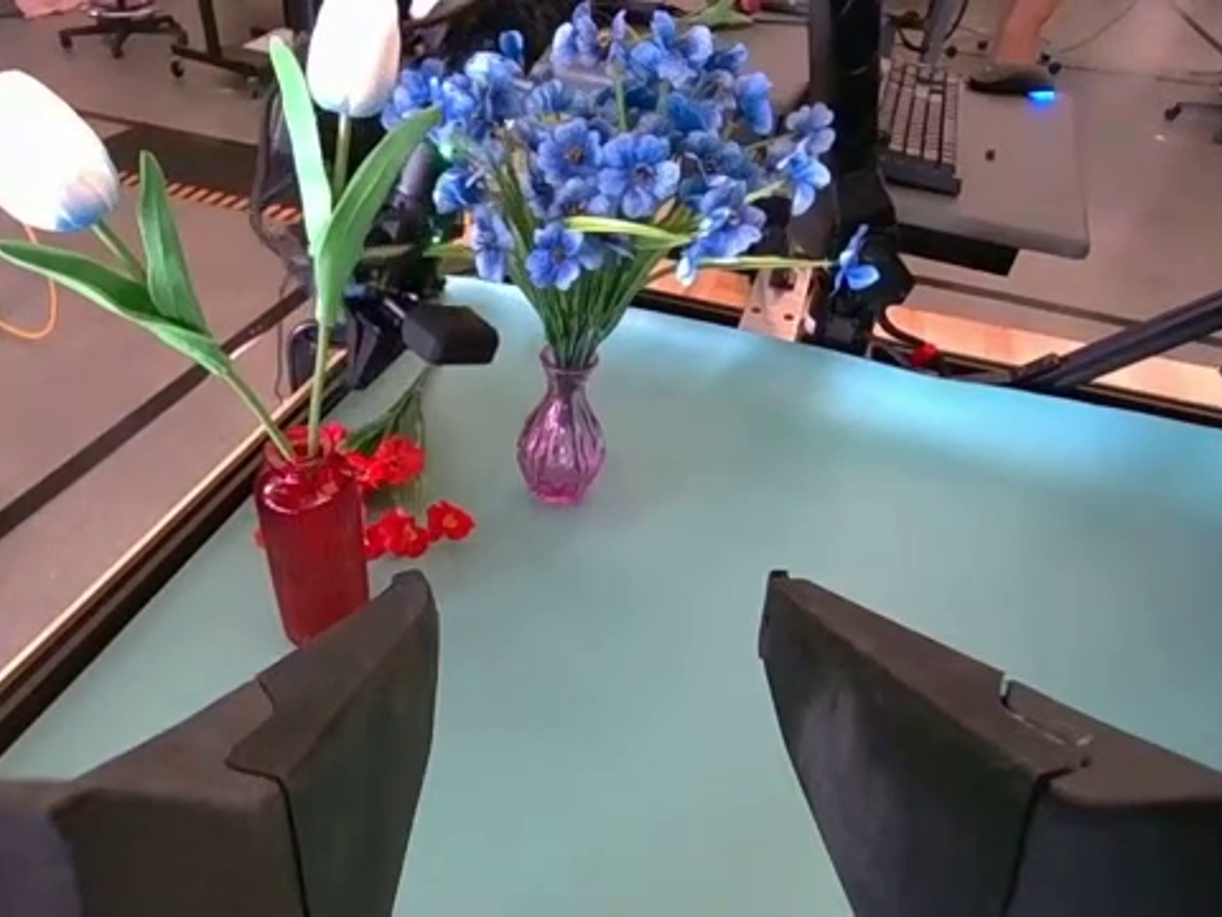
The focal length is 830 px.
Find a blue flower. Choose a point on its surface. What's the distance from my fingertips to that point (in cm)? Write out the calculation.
Where the fingertips would meet: pixel (608, 610), depth ≈ 11.0 cm
Blue flower: pixel (640, 174), depth ≈ 37.7 cm
Ahead = object depth − fingertip depth = 37.7 − 11.0 = 26.7 cm
Right of the fingertips ≈ 4.0 cm
Down from the fingertips ≈ -15.3 cm
Distance = √(ahead² + right² + down²) = √(26.7² + 4.0² + (-15.3)²) = 31.0 cm
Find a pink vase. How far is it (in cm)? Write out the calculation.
Location: (561, 441)
Edges: (525, 426), (599, 426)
Span in pixels = 599 − 525 = 74 px
True span ≈ 4.9 cm
Distance from the camera = focal length × true span / span in pixels = 830 × 4.9 / 74 = 55.0 cm
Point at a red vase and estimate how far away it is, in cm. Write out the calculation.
Location: (306, 492)
Edges: (266, 548), (363, 539)
Span in pixels = √((363 − 266)² + (548 − 539)²) = 97 px
True span ≈ 4.9 cm
Distance from the camera = focal length × true span / span in pixels = 830 × 4.9 / 97 = 41.9 cm
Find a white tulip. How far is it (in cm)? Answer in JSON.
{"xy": [29, 149], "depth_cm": 23.5}
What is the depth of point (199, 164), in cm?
321.1
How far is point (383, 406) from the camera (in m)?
0.65
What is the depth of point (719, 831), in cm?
40.6
